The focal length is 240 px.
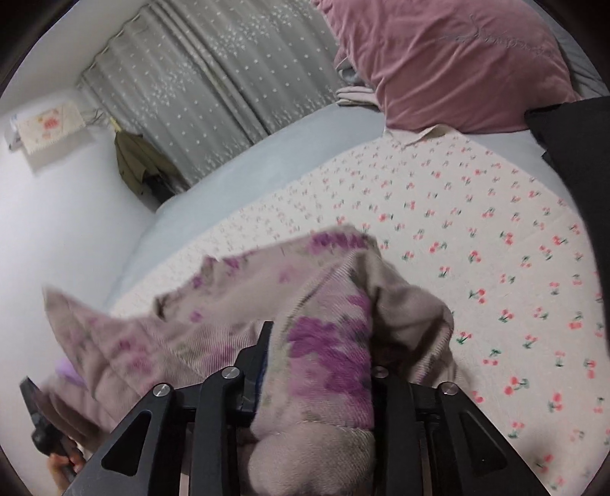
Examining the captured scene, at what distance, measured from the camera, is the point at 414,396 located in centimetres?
6.8

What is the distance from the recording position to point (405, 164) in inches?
12.89

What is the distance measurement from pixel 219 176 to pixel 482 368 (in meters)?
1.161

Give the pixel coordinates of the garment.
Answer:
(229, 305)

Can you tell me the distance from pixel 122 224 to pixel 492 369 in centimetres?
229.6

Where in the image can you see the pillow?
(458,57)

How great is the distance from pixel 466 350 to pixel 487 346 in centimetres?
1.7

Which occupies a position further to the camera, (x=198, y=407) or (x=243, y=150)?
(x=243, y=150)

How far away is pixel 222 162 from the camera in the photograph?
203.2cm

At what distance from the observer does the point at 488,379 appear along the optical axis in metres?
0.108

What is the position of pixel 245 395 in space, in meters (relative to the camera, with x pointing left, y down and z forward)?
(0.021, 0.045, 0.070)

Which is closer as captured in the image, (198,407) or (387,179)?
(198,407)

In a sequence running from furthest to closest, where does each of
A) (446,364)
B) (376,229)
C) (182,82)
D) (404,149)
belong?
1. (182,82)
2. (404,149)
3. (376,229)
4. (446,364)

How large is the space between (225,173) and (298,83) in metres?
1.405

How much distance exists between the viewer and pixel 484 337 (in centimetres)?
12.7

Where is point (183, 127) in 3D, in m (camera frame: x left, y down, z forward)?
(1.181, -1.322, 1.741)

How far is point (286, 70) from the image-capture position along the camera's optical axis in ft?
5.075

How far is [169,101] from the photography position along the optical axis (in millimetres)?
1538

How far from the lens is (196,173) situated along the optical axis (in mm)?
2066
